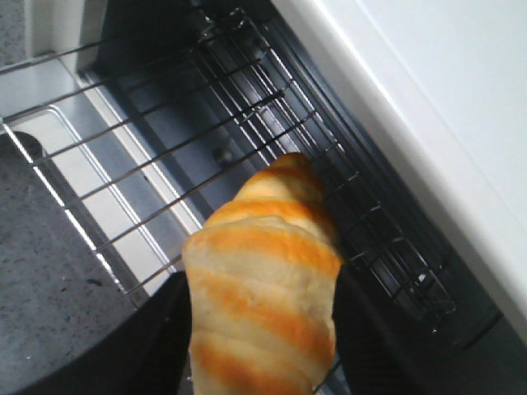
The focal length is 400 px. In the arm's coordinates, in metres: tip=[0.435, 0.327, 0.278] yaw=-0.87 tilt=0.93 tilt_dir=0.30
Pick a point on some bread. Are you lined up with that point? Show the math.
Bread: pixel (262, 261)
Going straight down, the gripper lands at: (206, 326)
Gap right in the image ≈ 0.017 m
Gap up in the image ≈ 0.023 m
Image right, in the arm's axes = (cos(yaw), sin(yaw)) = (cos(-0.87), sin(-0.87)) = (0.645, -0.764)
Image up, in the arm's axes = (-sin(yaw), cos(yaw)) = (0.764, 0.645)
Move = gap right × image right + gap up × image up = 0.017 × (0.645, -0.764) + 0.023 × (0.764, 0.645) = (0.029, 0.002) m
New position = tip + move = (0.435, 0.327) + (0.029, 0.002) = (0.464, 0.329) m
Distance to move = √(0.029² + 0.002²) = 0.029 m
Lined up (within 0.02 m)? 0.029 ≥ 0.02, so no
